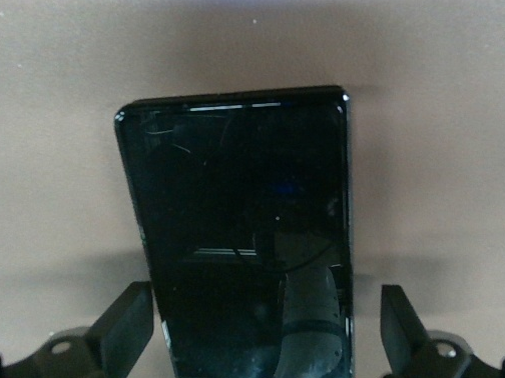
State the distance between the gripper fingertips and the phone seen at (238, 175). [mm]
Around 69 millimeters, I'd say.
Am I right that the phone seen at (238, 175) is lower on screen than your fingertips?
No.
